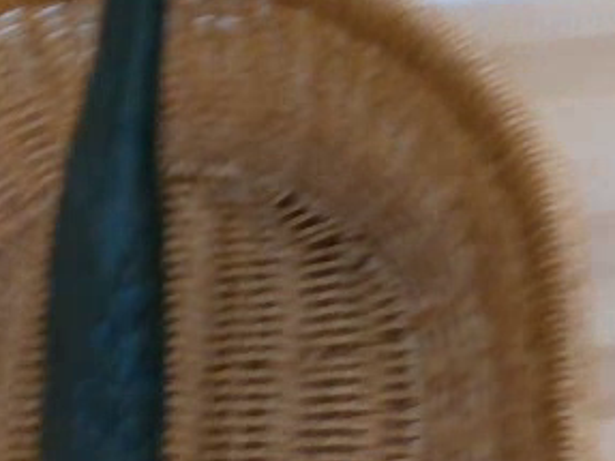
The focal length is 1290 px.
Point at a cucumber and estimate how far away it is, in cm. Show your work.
Location: (103, 367)
Endpoints: (46, 355), (166, 366)
Apparent span = √((166 − 46)² + (366 − 355)²) = 121 px
Real span ≈ 3.2 cm
Distance from the camera = focal length × real span / apparent span = 1290 × 3.2 / 121 = 34.1 cm
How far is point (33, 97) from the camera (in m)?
0.419
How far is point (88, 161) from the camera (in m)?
0.370
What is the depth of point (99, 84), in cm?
37.8
